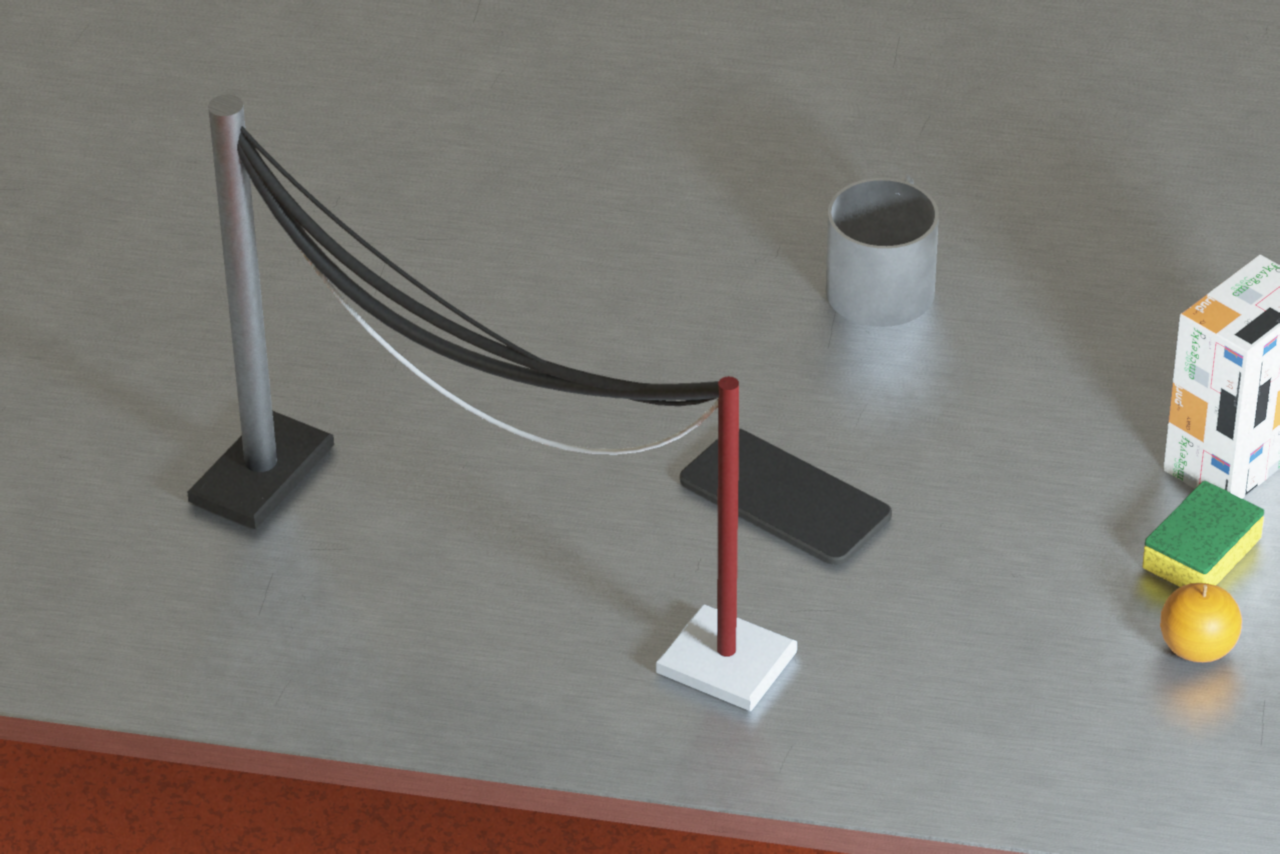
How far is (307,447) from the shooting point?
3.231m

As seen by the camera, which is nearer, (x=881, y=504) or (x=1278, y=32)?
(x=881, y=504)

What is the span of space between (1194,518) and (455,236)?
70.0 centimetres

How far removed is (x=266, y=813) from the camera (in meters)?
4.176

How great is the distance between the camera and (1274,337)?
310.0cm

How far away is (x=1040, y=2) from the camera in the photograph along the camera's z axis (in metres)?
3.682

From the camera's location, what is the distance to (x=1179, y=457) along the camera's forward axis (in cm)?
320.1

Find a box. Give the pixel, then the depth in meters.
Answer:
(1228, 384), 3.113 meters

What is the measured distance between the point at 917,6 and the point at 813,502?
0.669 metres

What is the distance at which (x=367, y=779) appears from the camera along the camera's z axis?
9.881 feet

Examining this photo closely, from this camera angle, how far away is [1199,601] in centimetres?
303.7

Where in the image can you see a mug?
[881, 251]

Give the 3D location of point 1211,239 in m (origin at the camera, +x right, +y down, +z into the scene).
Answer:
(0.483, -0.159, 3.434)

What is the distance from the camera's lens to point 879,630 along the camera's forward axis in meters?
3.096

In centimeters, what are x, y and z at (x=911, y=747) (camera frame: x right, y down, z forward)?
(20.1, 23.7, 300.6)

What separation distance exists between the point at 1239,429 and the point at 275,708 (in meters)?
0.770

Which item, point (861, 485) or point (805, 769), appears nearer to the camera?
point (805, 769)

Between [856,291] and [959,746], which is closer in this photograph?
[959,746]

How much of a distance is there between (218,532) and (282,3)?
69.2 cm
